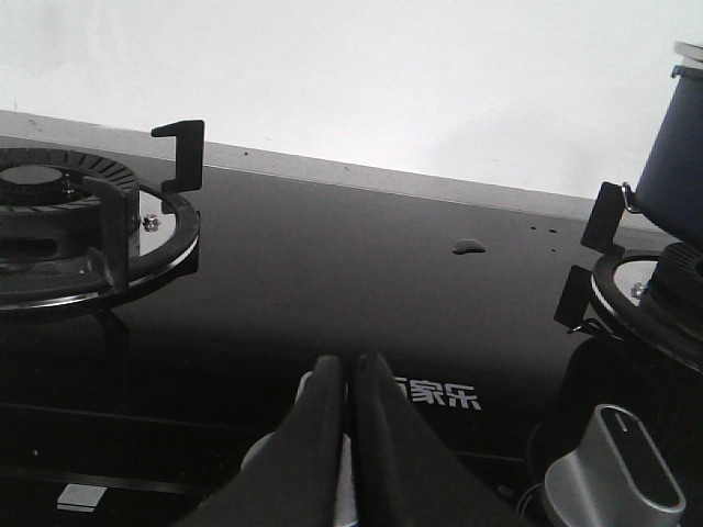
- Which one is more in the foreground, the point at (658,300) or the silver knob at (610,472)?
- The silver knob at (610,472)
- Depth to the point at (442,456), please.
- 6.6 centimetres
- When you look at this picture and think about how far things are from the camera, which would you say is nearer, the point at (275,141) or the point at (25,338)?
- The point at (25,338)
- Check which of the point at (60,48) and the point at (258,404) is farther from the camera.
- The point at (60,48)
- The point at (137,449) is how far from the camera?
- 19.1 centimetres
